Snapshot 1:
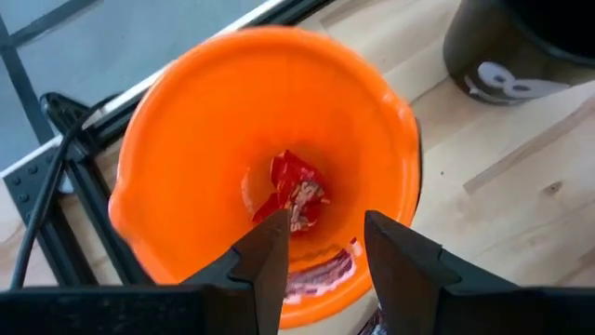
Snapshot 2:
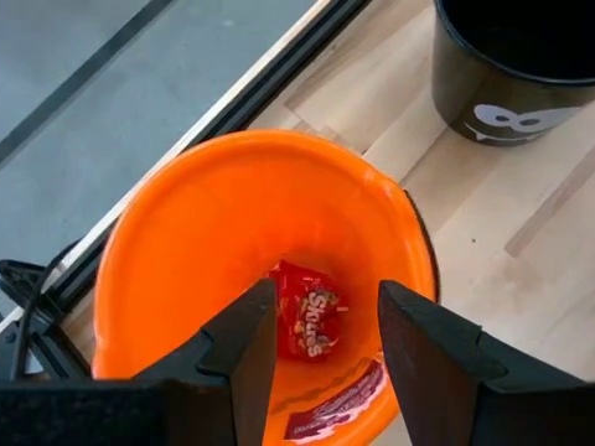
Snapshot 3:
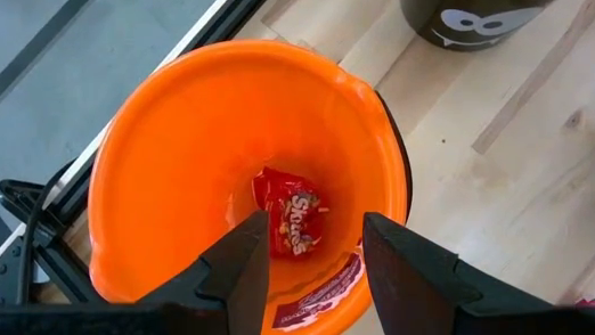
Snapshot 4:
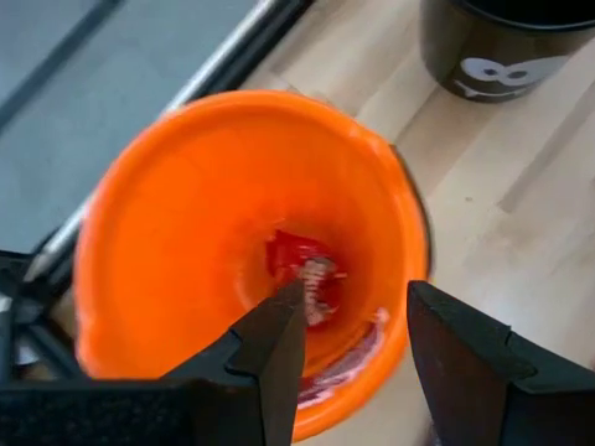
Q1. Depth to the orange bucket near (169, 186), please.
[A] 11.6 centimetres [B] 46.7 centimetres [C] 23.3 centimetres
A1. [C] 23.3 centimetres

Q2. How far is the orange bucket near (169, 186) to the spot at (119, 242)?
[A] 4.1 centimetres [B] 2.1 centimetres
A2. [A] 4.1 centimetres

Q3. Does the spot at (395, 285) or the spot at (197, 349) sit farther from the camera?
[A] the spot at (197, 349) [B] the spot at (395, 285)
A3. [A] the spot at (197, 349)

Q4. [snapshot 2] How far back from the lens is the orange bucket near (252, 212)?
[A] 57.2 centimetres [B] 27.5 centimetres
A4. [B] 27.5 centimetres

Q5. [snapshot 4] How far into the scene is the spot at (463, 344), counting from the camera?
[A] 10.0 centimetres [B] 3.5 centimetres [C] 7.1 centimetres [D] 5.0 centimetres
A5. [C] 7.1 centimetres

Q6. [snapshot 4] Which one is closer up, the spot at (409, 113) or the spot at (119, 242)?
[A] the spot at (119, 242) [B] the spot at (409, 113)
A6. [A] the spot at (119, 242)

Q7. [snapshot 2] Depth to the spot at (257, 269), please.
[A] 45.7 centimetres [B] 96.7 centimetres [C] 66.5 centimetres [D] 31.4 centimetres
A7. [D] 31.4 centimetres

